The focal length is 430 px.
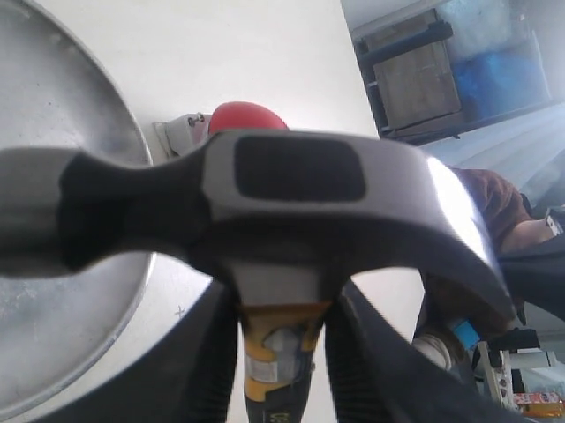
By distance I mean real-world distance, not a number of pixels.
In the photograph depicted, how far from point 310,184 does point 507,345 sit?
2076 mm

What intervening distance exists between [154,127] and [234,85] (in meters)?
0.141

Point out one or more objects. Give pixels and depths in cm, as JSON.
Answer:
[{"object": "close hammer", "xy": [300, 176], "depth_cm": 6.2}]

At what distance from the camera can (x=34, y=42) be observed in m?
0.231

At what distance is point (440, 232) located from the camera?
64 mm

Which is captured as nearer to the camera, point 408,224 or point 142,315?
point 408,224

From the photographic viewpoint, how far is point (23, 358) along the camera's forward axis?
0.631 ft

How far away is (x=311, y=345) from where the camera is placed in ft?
0.341

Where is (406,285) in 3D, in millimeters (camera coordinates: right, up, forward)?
(240, -178, 834)

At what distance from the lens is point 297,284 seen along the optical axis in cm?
7.6

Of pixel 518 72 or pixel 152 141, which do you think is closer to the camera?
pixel 152 141

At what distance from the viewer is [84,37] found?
279mm

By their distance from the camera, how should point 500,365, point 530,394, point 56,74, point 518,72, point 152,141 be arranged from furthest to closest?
1. point 518,72
2. point 530,394
3. point 500,365
4. point 152,141
5. point 56,74

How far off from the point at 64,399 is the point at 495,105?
3.722m

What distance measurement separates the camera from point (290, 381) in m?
0.108

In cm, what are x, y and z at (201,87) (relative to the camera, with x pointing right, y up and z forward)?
(-7.0, 9.2, 38.3)

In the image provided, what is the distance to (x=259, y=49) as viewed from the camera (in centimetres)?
50.7

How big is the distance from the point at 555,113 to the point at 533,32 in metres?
1.774
